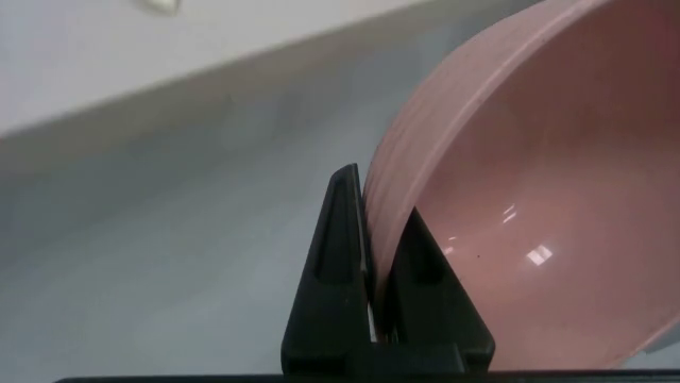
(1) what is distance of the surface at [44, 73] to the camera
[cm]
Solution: 13.1 cm
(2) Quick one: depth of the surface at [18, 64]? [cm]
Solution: 13.3 cm
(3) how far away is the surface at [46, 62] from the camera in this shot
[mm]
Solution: 136 mm
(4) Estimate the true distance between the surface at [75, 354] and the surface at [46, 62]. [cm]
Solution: 17.4 cm
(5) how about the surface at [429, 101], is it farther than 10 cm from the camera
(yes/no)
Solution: no
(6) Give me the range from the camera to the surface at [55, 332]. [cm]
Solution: 19.0 cm
